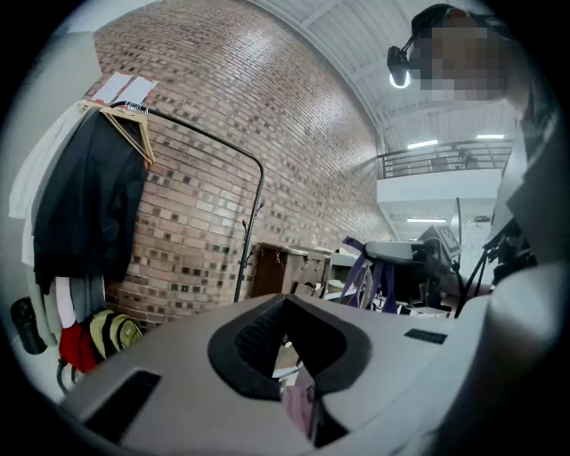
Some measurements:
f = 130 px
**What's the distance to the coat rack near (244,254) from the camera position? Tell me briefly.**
Looks like 74 centimeters.

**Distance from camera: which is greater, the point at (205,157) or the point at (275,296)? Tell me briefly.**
The point at (205,157) sits farther back.

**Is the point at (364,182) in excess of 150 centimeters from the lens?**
Yes.

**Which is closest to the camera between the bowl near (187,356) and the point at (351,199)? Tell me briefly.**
I can't tell, because I don't see any bowl.

